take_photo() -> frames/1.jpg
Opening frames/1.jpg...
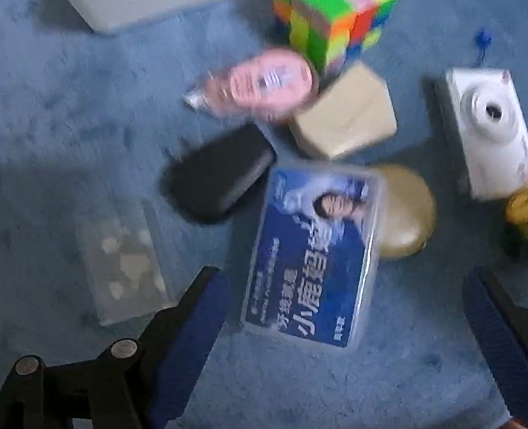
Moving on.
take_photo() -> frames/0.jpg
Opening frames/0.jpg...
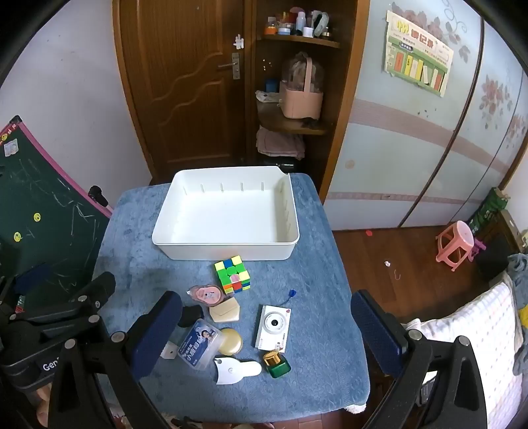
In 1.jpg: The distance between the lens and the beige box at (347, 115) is twenty centimetres.
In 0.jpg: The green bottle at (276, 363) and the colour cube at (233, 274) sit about eighteen centimetres from each other.
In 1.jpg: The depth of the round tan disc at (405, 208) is nineteen centimetres.
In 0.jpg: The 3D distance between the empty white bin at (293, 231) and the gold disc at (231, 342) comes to twenty-five centimetres.
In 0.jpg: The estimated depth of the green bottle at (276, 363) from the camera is thirty centimetres.
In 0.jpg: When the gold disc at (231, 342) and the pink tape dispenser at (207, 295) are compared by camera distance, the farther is the pink tape dispenser.
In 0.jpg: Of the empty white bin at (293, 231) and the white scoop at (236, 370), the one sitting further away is the empty white bin.
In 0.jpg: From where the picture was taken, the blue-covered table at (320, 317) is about thirty-eight centimetres away.
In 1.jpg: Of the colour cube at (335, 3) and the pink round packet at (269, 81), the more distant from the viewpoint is the pink round packet.
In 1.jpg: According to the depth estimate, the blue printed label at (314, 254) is seventeen centimetres from the camera.
